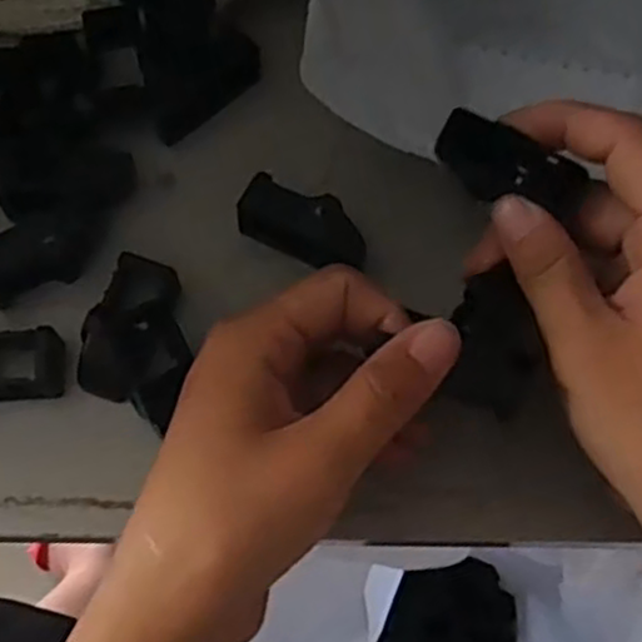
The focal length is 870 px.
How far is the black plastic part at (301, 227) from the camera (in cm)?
32.0
